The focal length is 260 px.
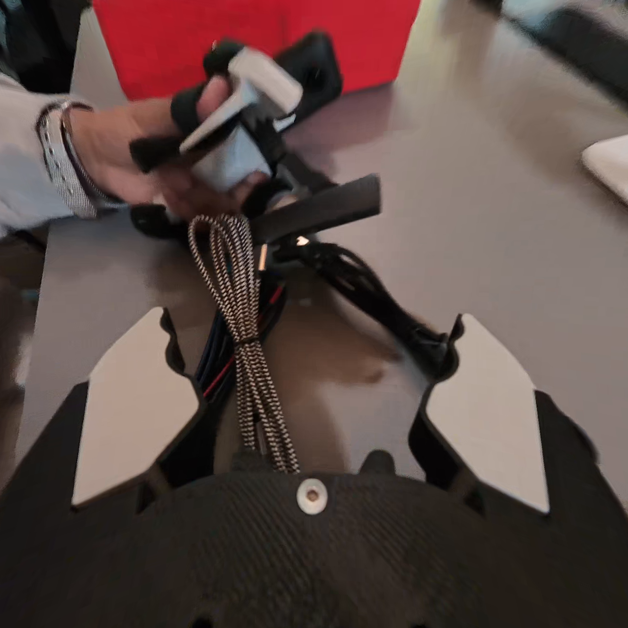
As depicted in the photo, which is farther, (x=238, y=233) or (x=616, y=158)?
(x=616, y=158)

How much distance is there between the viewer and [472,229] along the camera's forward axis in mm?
217

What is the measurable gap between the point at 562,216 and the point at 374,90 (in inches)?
9.49

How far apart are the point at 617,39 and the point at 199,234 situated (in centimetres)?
57.2

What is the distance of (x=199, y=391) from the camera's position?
3.00 inches

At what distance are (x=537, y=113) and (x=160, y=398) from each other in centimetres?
42.1

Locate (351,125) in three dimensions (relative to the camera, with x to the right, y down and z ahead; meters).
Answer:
(0.040, -0.201, 0.281)

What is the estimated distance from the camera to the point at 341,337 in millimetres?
182

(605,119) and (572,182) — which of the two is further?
(605,119)

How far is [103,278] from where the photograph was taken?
20.8 centimetres

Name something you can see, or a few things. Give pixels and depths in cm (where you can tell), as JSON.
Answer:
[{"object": "red box", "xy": [245, 20], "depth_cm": 21.7}, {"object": "coiled black-and-white braided cable", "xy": [244, 305]}, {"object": "strap", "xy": [319, 203], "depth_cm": 14.4}, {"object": "grey table", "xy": [476, 203], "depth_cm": 22.9}]

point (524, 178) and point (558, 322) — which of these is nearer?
point (558, 322)

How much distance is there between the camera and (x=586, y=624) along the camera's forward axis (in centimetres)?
4.0

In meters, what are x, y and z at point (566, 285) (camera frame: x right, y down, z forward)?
(0.185, -0.021, 0.193)

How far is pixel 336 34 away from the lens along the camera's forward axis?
24.7 centimetres

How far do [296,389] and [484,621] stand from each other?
13.5 cm

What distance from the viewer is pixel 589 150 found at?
0.808ft

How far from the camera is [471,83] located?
1.006ft
